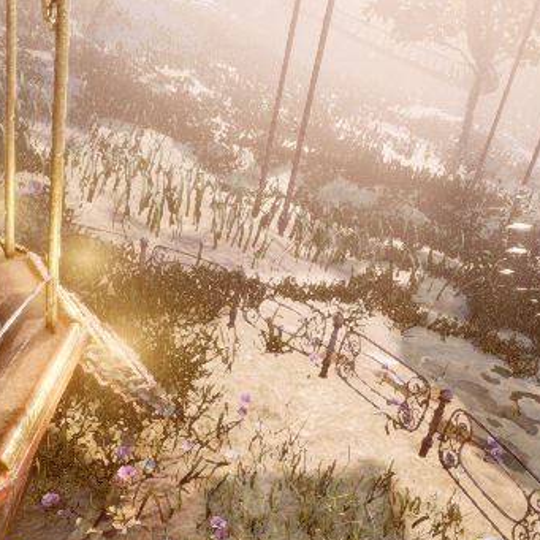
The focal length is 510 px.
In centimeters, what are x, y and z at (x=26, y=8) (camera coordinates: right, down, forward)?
(-1645, -1740, 3488)

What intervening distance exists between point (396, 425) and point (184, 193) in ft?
34.3

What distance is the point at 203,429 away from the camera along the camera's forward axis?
6378 mm

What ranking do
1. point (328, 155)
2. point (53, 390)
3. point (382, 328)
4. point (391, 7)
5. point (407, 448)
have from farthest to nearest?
1. point (391, 7)
2. point (328, 155)
3. point (382, 328)
4. point (407, 448)
5. point (53, 390)

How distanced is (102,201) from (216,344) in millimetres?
6568

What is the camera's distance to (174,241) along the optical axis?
1223 centimetres

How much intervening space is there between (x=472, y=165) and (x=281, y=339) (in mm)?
30302

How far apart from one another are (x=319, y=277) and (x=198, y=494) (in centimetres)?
777

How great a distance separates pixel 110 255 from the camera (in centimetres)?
1090

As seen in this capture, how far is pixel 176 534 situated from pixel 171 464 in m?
1.02

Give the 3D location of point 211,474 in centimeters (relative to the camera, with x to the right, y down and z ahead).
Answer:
(-66, 227, 544)

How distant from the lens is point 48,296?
470cm

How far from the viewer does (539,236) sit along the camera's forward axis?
2372 centimetres

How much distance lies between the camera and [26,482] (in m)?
5.06

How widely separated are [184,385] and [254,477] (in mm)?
1804

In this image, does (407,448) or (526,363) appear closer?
(407,448)

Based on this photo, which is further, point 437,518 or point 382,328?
point 382,328

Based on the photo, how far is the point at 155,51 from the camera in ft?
119

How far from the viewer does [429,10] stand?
97.9 ft

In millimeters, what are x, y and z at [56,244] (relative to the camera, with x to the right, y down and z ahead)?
(-1939, -214, 4556)

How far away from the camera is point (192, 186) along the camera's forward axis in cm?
1626

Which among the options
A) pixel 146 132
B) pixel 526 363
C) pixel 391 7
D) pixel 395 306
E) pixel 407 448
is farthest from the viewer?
pixel 391 7

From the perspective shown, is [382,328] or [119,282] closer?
[119,282]
